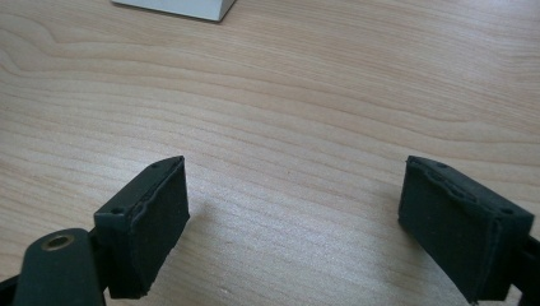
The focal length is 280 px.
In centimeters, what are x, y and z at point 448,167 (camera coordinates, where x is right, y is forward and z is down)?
(5.1, 7.8, 0.4)

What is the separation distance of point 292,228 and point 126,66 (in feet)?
0.396

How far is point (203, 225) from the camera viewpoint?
0.344 feet

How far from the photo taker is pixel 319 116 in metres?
0.125

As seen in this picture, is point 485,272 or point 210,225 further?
point 210,225

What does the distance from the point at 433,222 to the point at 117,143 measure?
4.93 inches

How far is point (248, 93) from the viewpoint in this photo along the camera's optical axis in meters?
0.133

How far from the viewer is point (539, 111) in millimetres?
120

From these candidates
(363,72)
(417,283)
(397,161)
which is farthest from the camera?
(363,72)

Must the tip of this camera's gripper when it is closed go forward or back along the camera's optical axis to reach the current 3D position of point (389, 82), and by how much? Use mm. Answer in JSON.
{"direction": "forward", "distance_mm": 19}

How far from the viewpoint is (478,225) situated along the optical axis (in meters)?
0.061

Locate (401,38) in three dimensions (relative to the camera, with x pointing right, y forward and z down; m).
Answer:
(0.070, 0.145, -0.060)

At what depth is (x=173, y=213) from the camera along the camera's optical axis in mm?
79

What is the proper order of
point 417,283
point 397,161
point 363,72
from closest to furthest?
point 417,283 < point 397,161 < point 363,72

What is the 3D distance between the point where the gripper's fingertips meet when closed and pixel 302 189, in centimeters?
0.9

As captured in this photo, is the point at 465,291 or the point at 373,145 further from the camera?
the point at 373,145

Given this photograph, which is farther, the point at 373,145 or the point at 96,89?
the point at 96,89

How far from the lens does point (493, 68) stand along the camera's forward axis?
0.132 meters

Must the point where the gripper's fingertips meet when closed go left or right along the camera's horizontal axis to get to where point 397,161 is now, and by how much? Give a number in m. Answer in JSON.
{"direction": "right", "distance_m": 0.043}

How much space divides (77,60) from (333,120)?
5.59 inches

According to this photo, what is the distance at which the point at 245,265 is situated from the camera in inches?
3.83

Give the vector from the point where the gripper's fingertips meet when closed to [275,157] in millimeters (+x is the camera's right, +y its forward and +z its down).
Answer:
(-6, 4, -5)

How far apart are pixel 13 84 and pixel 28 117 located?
1.12 inches

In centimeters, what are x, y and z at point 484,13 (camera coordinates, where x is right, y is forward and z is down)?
(11.8, 15.1, -7.7)

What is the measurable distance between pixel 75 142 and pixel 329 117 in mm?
116

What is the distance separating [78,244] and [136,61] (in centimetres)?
11.9

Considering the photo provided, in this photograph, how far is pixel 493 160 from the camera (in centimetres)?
11.0
